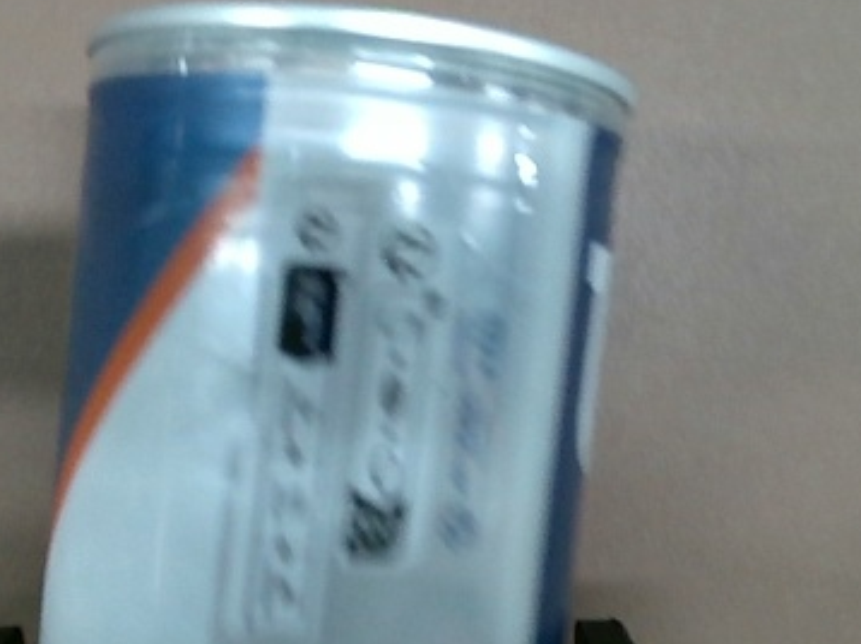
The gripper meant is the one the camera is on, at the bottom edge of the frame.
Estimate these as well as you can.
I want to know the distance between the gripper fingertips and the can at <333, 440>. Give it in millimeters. 77 mm
